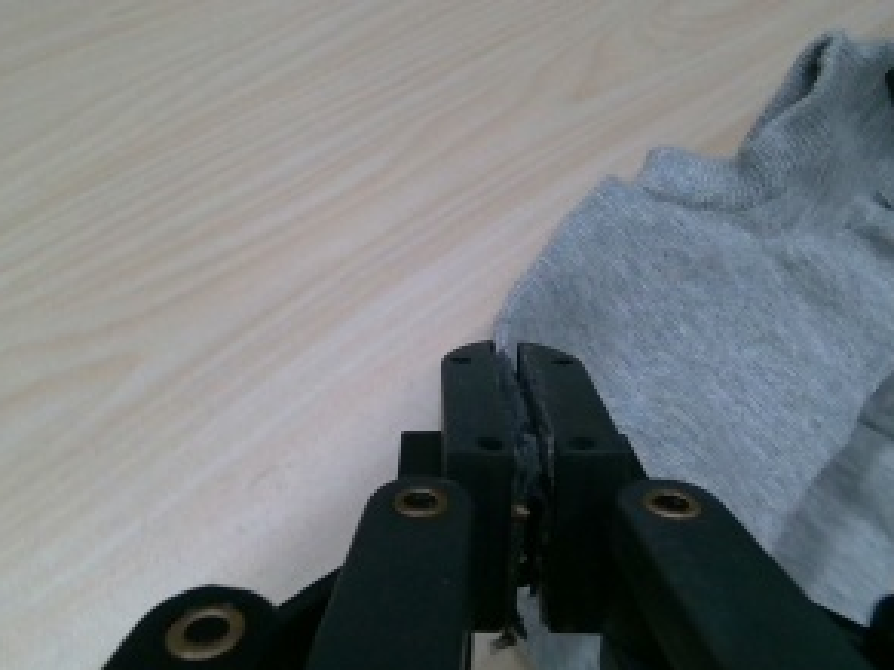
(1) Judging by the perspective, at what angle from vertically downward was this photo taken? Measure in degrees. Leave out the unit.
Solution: 37
